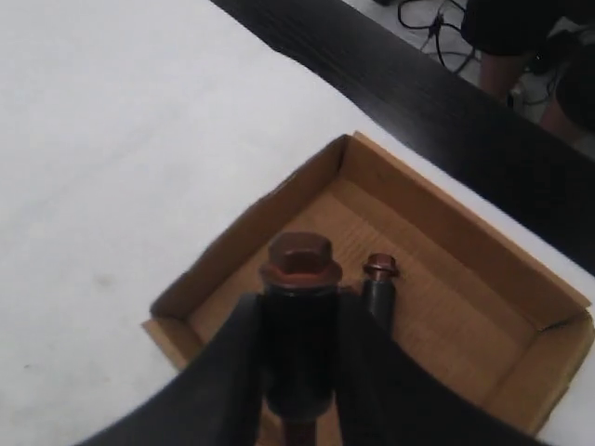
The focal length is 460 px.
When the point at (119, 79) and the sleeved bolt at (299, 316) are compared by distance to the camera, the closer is the sleeved bolt at (299, 316).
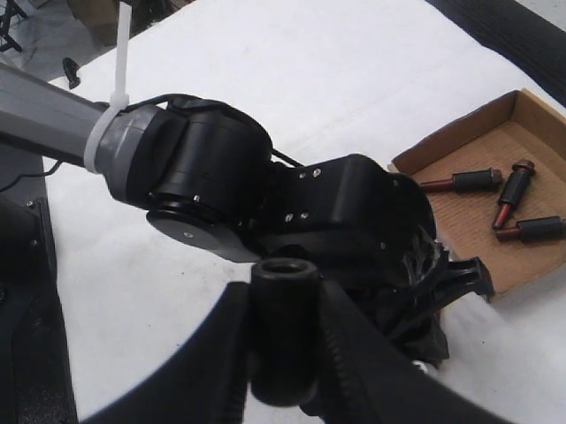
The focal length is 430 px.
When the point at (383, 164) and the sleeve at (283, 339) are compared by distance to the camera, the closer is the sleeve at (283, 339).
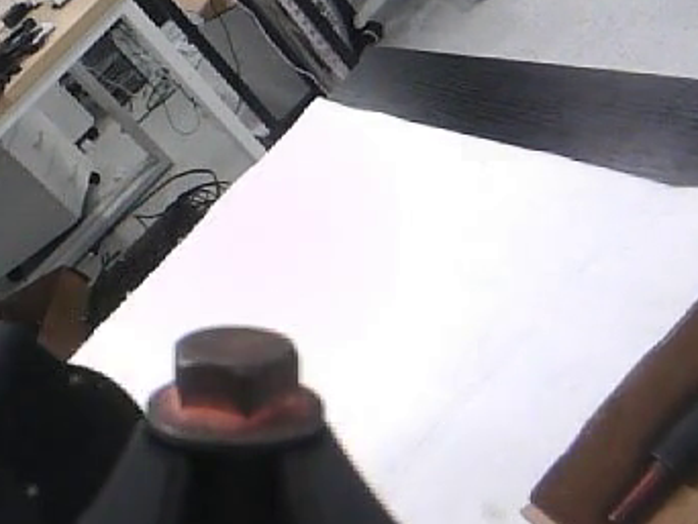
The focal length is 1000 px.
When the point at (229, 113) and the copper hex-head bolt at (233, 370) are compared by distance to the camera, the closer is the copper hex-head bolt at (233, 370).
